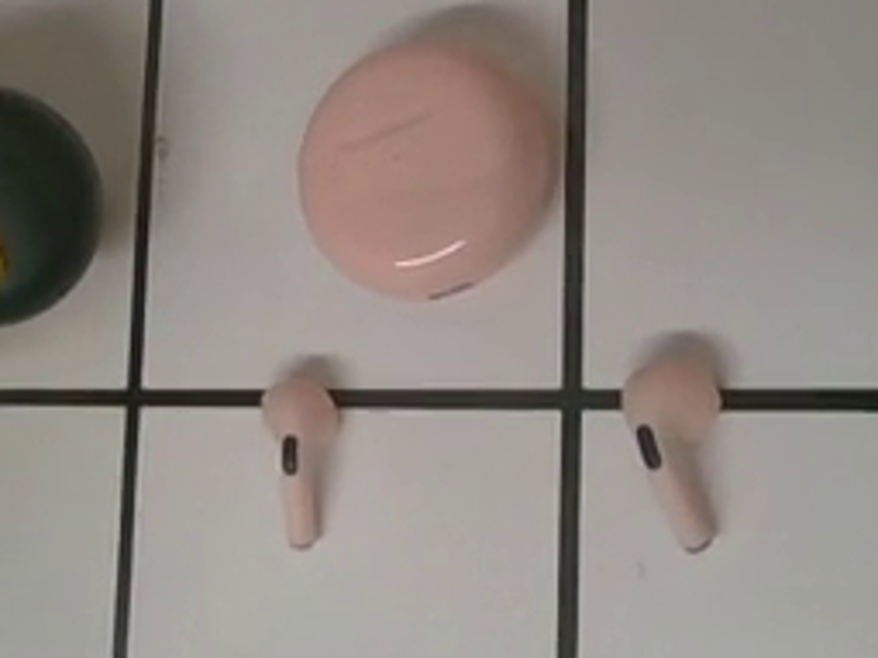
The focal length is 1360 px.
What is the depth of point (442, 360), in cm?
26.5
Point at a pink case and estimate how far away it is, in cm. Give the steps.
Pixel: (428, 153)
Opposite edges: (296, 184), (563, 130)
Apparent size = sqrt((563 - 296)^2 + (184 - 130)^2) = 272 px
True size ≈ 5.2 cm
Depth = focal length * true size / apparent size = 1360 * 5.2 / 272 = 26.0 cm
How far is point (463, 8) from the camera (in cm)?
27.3
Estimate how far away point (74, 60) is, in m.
0.320
